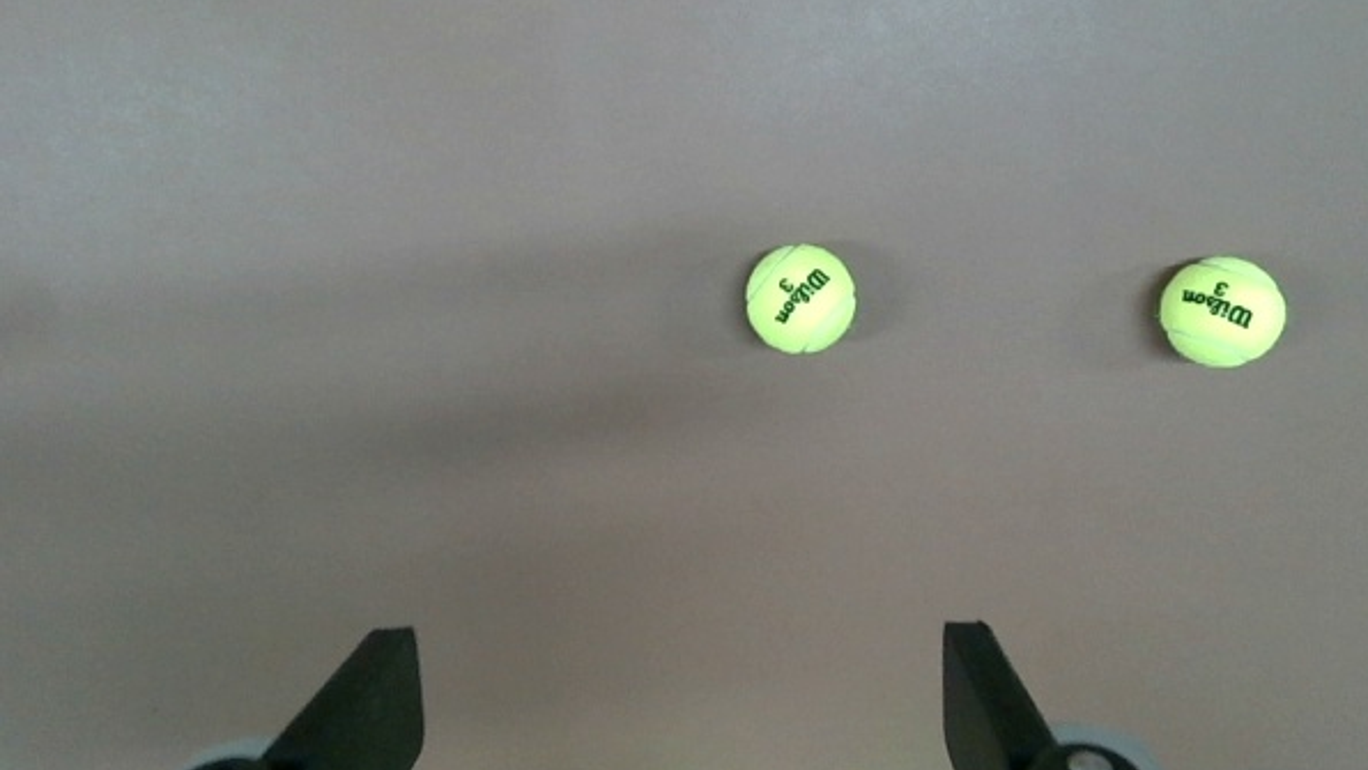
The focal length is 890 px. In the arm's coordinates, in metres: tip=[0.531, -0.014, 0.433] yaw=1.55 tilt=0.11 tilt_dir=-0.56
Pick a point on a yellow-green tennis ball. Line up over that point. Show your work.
Yellow-green tennis ball: at (798, 288)
Where the gripper would land: (754, 277)
Error right in the image ≈ 0.027 m
Error up in the image ≈ -0.004 m
Image right, in the arm's axes = (cos(yaw), sin(yaw)) = (cos(1.55), sin(1.55)) = (0.021, 1.000)
Image up, in the arm's axes = (-sin(yaw), cos(yaw)) = (-1.000, 0.021)
Move = error right × image right + error up × image up = 0.027 × (0.021, 1.000) + (-0.004) × (-1.000, 0.021) = (0.005, 0.027) m
New position = tip + move = (0.531, -0.014) + (0.005, 0.027) = (0.536, 0.013) m
Length of the move = √(0.005² + 0.027²) = 0.027 m
Lined up already (within 0.02 m)? 0.027 ≥ 0.02, so no
